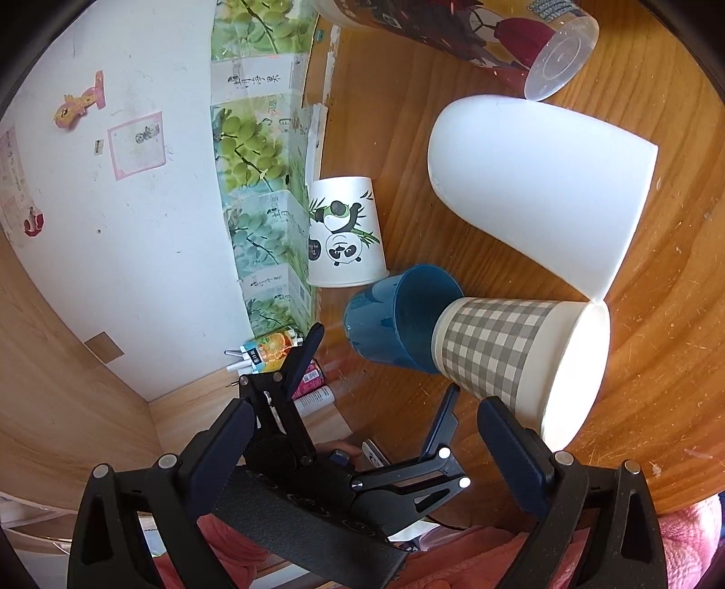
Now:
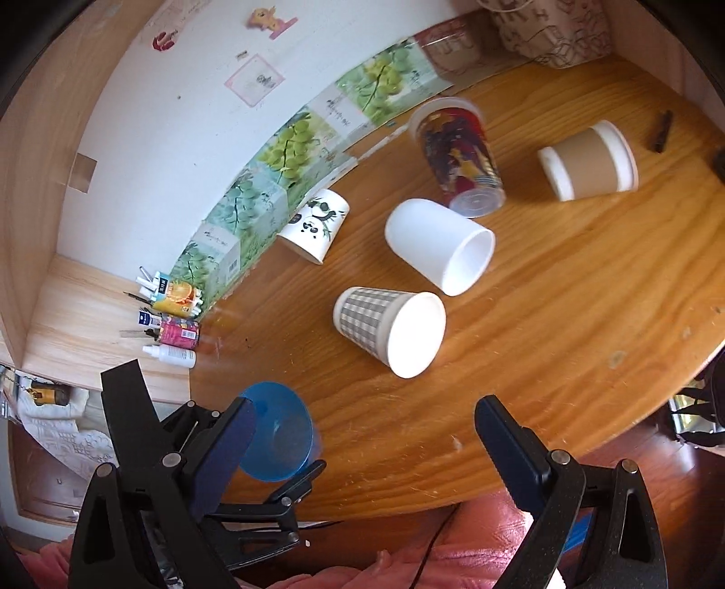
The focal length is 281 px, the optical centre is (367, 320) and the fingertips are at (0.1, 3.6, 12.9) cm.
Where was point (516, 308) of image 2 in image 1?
[719, 257]
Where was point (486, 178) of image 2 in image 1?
[549, 3]
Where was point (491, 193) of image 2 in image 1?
[577, 29]
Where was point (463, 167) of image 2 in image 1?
[487, 3]
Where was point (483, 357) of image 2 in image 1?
[687, 357]
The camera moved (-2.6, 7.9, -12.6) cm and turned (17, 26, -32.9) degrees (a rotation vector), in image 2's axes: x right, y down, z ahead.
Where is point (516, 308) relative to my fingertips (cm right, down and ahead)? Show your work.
Match in image 1: (719, 257)
Lens distortion: too large to triangulate
Depth ≈ 21.5 cm
Right of the camera ≈ 12.7 cm
Down from the camera ≈ -1.0 cm
From the fingertips = (right, down, depth) − fingertips = (12.7, -1.0, 21.5) − (0.1, 3.6, 12.9) = (12.6, -4.6, 8.6) cm
If I closed now, would that point be between the fingertips? no
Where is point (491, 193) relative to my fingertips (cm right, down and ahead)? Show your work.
Match in image 1: (577, 29)
Lens distortion: significant, but it mostly cancels in the depth
Corrected for the turn = (577, 29) rotated by (-17, -26, 32.9) degrees = (467, 273)
Shift in y = 273 − 193 = 80 px
Pixels from centre = 273 − 320 = -47 px
Depth = (focal length × move down − pixels from centre × move ahead) ÷ shift = (281 × 7.9 − (-47) × (-12.6)) ÷ 80 = (2219.9 − 592.2) ÷ 80 = 1627.7 ÷ 80 = 20.3 cm
Right of the camera ≈ 10.5 cm
Down from the camera ≈ -10.7 cm
From the fingertips = (right, down, depth) − fingertips = (10.5, -10.7, 20.3) − (0.1, 3.6, 12.9) = (10.4, -14.3, 7.4) cm
If I closed now, would that point be between the fingertips? no
